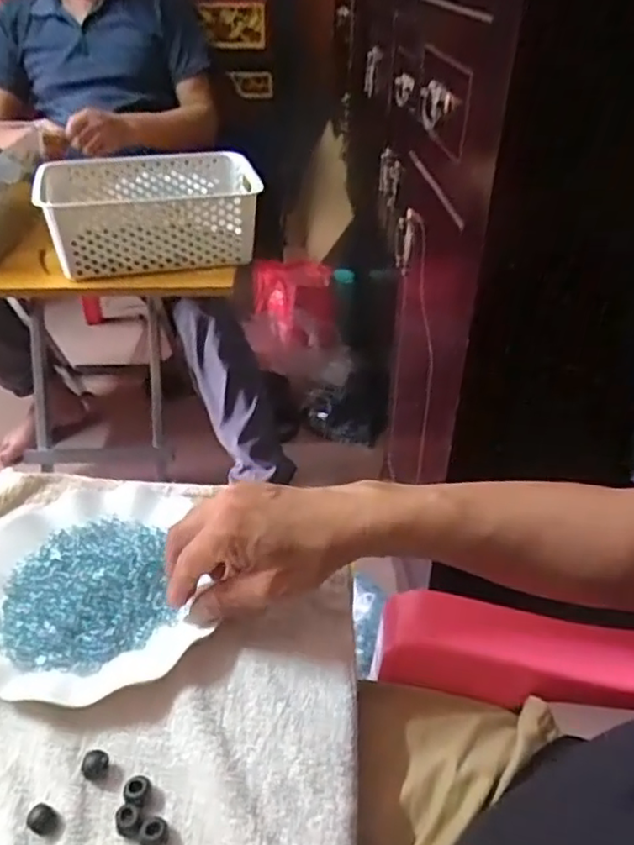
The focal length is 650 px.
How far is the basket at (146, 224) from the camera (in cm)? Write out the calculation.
Edges: (32, 203), (263, 187)
Real size ≈ 34.9 cm
Size in pixels = √((263 − 32)² + (203 − 187)²) = 232 px
Distance = focal length × real size / size in pixels = 650 × 34.9 / 232 = 97.8 cm
